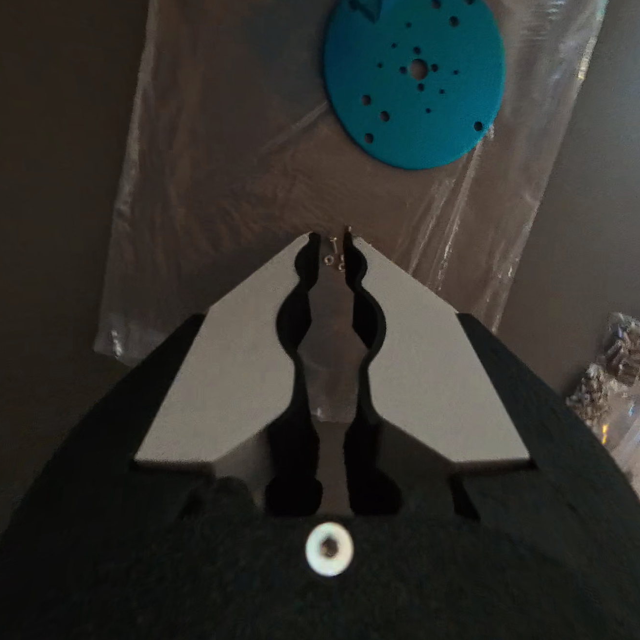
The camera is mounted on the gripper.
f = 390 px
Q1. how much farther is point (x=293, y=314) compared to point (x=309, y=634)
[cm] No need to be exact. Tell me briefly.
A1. About 5 cm.

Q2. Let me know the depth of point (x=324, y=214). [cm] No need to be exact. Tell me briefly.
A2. Estimated at 16 cm.

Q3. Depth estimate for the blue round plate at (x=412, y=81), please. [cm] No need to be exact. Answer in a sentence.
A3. It's about 15 cm away.

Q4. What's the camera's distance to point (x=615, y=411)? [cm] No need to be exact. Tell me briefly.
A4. 21 cm from the camera.

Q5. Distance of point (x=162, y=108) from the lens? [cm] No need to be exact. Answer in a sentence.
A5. The camera is 14 cm from point (x=162, y=108).

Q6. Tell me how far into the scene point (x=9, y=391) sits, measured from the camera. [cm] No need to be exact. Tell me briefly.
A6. Around 16 cm.

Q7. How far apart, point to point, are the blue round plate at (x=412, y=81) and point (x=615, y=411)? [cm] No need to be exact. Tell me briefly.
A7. About 20 cm, straight-line.

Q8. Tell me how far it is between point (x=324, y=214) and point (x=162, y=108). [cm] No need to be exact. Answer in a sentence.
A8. The distance is about 7 cm.

